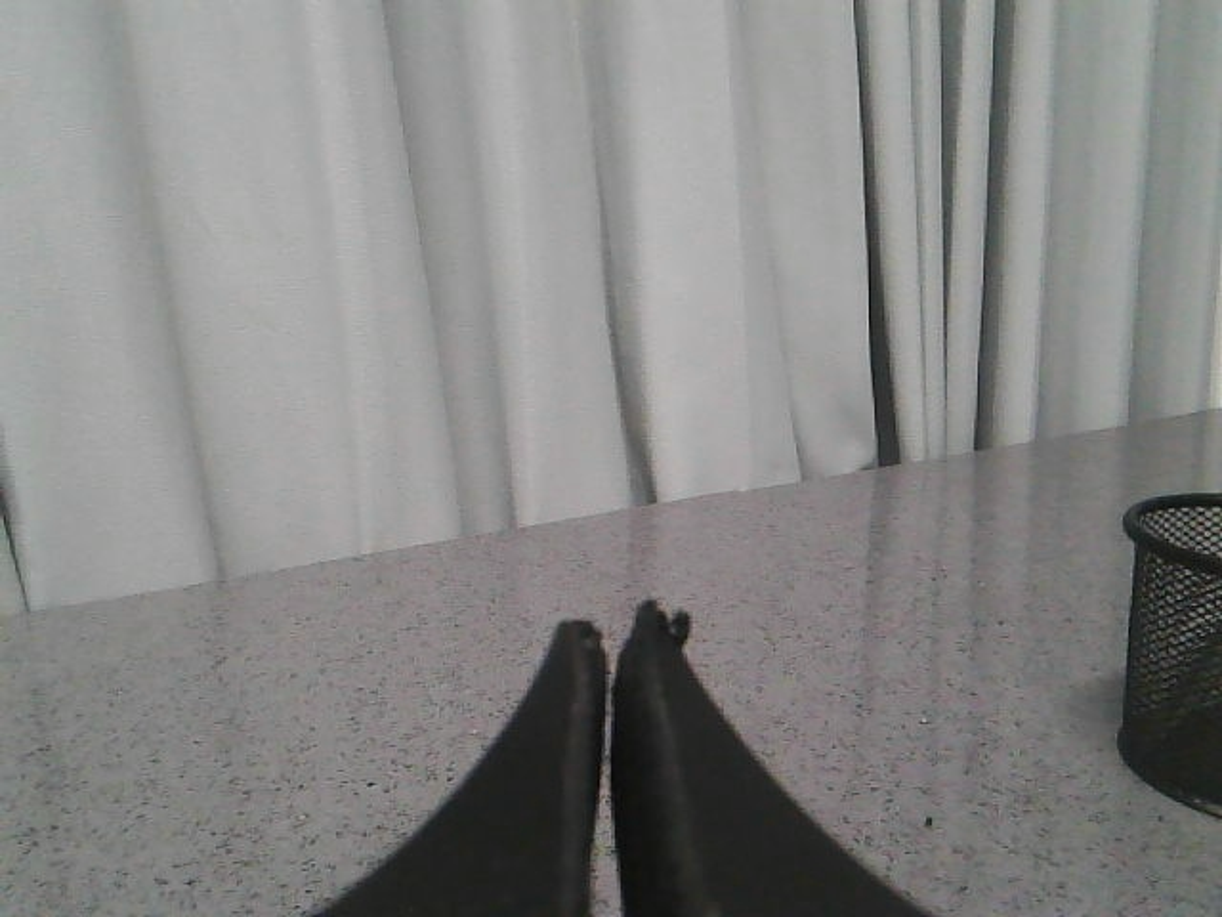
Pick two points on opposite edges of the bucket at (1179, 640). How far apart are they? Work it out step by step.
True size: about 11.5 cm
Opposite edges: (1169, 495), (1169, 795)
Size in pixels = 795 - 495 = 300 px
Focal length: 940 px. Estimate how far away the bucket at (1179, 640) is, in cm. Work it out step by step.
Depth = focal length * true size / size in pixels = 940 * 11.5 / 300 = 36.0 cm
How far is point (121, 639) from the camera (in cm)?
51.6
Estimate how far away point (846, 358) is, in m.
0.813
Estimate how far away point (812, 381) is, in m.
0.807
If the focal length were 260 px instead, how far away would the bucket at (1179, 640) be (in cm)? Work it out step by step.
Depth = focal length * true size / size in pixels = 260 * 11.5 / 300 = 10.0 cm
